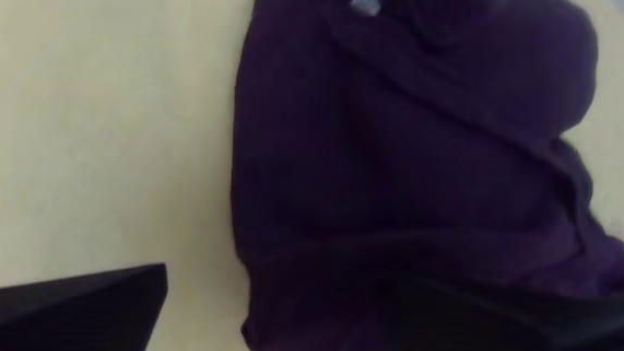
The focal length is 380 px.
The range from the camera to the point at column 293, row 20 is 154 millimetres.
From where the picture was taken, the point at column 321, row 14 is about 153 millimetres away.
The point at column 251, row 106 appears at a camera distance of 155 millimetres.
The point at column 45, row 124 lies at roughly 140 millimetres from the camera.
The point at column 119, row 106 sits 151 millimetres from the camera.
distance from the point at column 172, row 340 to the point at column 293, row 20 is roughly 155 millimetres
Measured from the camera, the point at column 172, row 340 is 155 millimetres away.
